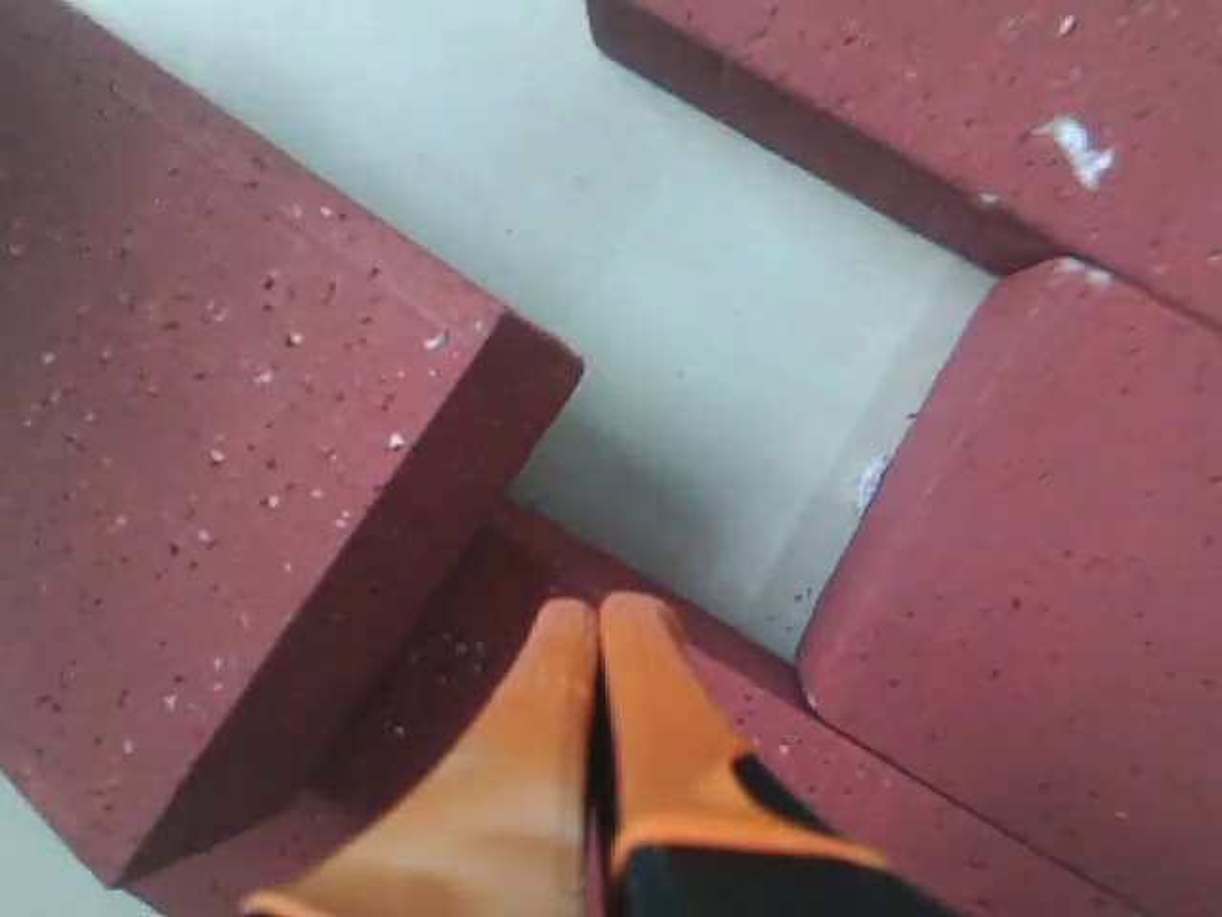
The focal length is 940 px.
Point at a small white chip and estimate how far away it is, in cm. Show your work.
Location: (1074, 144)
Endpoints: (1057, 118), (1103, 174)
Apparent span = √((1103 - 1057)² + (174 - 118)²) = 72 px
Actual span ≈ 1.6 cm
Distance = focal length × actual span / apparent span = 940 × 1.6 / 72 = 20.9 cm
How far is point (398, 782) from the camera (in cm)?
21.9
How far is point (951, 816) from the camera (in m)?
0.210
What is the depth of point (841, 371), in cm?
25.5
